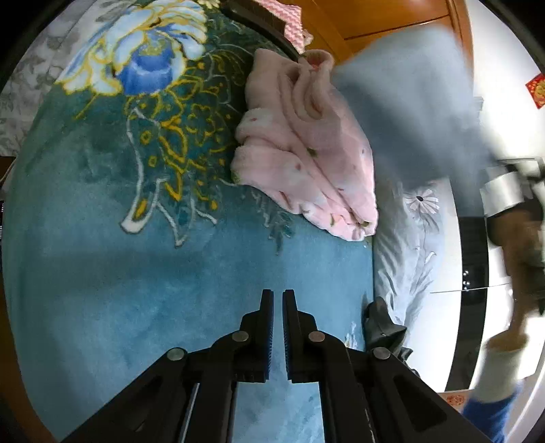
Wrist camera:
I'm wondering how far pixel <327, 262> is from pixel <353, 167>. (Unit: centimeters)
15.7 cm or so.
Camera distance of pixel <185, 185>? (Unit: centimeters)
14.3 cm or so.
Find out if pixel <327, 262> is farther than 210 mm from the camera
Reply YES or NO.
YES
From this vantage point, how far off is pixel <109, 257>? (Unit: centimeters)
Around 9.7 cm.
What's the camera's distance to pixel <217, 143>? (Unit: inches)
Looks like 6.7 in.
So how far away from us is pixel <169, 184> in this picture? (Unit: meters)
It's 0.132 m away.
